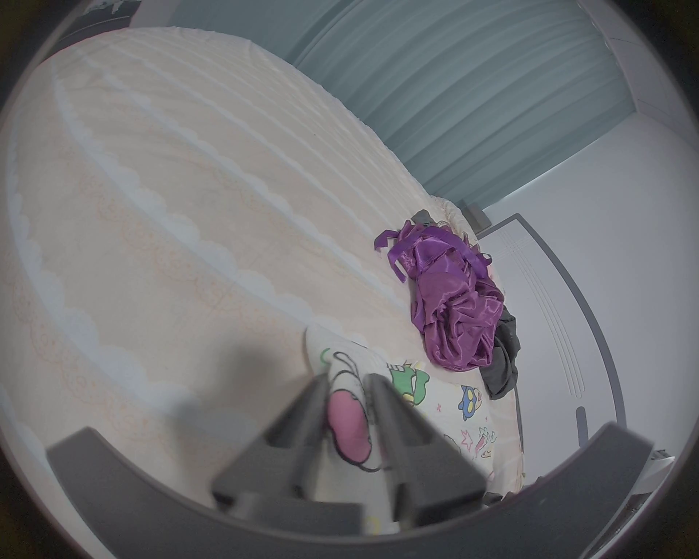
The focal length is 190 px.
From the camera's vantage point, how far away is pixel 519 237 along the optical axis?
909mm

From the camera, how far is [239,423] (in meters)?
0.069

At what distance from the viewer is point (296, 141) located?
0.224 metres

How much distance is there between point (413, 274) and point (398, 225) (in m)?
0.115

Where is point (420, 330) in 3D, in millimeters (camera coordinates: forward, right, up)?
(222, 89, -63)

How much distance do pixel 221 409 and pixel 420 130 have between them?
1491 millimetres

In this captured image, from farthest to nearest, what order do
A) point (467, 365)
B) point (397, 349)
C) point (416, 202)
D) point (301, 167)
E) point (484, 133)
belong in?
point (484, 133) > point (416, 202) > point (467, 365) > point (301, 167) > point (397, 349)

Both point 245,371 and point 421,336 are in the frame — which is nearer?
point 245,371

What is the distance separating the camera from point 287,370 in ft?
0.327

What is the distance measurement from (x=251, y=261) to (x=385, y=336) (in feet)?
0.430

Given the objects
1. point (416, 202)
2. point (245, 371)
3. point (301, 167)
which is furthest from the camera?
point (416, 202)

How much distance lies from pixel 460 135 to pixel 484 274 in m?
1.283

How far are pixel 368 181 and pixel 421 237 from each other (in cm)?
16.1

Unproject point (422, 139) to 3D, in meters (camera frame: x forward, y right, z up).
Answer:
(1.035, 0.494, 0.934)

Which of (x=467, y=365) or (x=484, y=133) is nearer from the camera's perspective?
(x=467, y=365)

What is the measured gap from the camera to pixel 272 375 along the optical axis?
0.093 metres

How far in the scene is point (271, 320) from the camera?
0.350ft

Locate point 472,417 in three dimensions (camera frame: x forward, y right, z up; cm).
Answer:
(14.0, 12.4, -13.9)

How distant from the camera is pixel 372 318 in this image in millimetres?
171

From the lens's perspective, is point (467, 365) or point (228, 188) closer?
point (228, 188)

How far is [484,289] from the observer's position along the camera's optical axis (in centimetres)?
25.7

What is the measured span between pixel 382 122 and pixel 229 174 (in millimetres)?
1320

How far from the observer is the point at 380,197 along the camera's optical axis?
341 millimetres
